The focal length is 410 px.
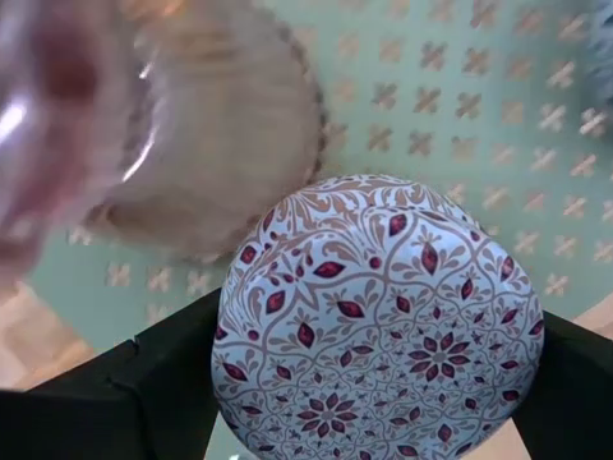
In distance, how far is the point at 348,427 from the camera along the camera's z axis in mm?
77

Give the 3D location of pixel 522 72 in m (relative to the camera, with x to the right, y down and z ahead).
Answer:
(0.057, -0.041, 0.106)

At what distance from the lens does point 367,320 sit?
0.227ft

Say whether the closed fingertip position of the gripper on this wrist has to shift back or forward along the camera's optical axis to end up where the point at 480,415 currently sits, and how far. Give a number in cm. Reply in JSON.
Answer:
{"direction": "back", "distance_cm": 3.2}

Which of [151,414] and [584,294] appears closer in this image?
[151,414]

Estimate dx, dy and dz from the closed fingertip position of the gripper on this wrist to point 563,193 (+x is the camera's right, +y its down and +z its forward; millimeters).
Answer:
(57, -30, 2)

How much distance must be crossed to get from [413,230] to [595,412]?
0.138 feet

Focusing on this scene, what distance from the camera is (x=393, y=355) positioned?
71 mm

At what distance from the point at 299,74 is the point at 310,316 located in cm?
6.7

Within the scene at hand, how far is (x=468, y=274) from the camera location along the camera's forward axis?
0.068 meters

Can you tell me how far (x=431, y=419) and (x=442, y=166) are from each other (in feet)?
0.212

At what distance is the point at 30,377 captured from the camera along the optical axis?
27.8cm

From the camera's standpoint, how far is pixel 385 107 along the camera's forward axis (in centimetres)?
10.9

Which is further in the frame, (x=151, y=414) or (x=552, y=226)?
(x=552, y=226)

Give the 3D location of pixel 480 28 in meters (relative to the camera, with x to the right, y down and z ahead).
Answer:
(0.045, -0.052, 0.105)

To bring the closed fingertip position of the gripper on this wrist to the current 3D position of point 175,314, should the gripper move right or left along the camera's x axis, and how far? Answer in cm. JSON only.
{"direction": "left", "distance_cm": 4.2}

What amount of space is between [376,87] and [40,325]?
0.269 meters

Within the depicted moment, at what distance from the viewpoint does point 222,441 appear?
12.9 centimetres

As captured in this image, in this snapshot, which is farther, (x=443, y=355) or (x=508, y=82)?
(x=508, y=82)

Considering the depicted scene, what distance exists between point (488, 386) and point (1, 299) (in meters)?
0.300

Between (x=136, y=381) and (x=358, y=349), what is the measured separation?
3.5cm

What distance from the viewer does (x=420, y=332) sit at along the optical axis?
0.070 m

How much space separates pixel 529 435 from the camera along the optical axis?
0.271 ft

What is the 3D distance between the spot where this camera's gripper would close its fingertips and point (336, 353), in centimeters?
3.9

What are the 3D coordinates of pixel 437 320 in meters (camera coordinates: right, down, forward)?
(0.022, 0.015, 0.069)
